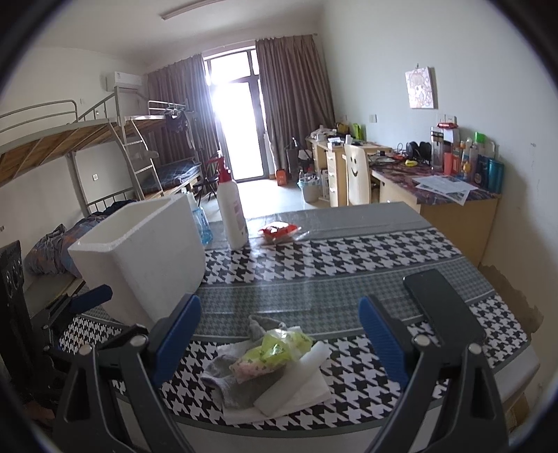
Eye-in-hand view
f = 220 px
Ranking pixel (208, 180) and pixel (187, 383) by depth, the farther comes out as pixel (208, 180).
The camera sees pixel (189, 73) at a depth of 2.7 m.
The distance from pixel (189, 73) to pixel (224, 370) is 4.3 m.
